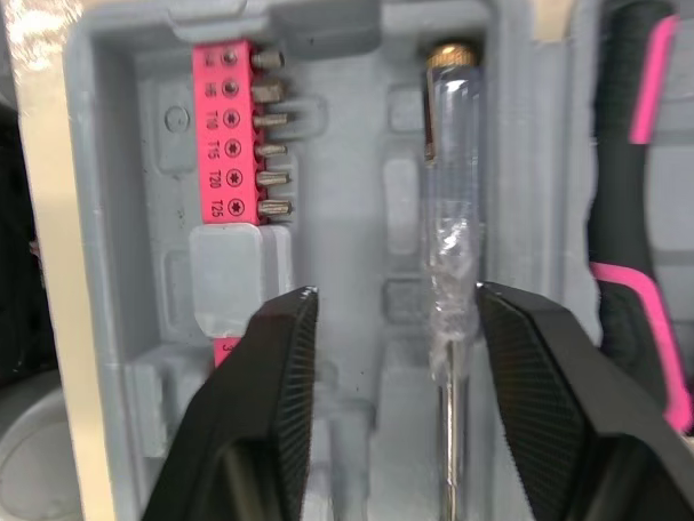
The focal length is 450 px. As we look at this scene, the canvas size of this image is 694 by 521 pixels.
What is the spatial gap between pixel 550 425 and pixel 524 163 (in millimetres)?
65

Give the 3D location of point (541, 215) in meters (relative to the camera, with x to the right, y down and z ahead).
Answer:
(0.046, -0.011, 0.107)

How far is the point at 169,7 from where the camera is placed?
0.12 m

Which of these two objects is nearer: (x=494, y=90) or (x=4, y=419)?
(x=494, y=90)

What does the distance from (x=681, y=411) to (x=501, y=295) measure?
0.197 feet

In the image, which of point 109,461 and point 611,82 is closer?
point 611,82

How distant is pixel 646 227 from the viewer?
4.18 inches

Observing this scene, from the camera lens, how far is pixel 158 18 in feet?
0.38

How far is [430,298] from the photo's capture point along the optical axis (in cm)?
12.1

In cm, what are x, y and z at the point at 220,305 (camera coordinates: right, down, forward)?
(-3.5, 1.2, 12.5)

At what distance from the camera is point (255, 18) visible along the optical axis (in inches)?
4.48

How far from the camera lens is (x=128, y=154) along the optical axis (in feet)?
0.43

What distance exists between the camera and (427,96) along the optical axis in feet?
0.37

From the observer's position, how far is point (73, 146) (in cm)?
12.4

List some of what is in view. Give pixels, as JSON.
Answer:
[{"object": "clear-handled screwdriver", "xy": [448, 257]}]

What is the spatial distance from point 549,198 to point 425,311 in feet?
0.14

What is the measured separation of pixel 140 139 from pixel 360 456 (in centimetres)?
11.4

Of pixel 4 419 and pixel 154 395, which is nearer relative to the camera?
pixel 154 395
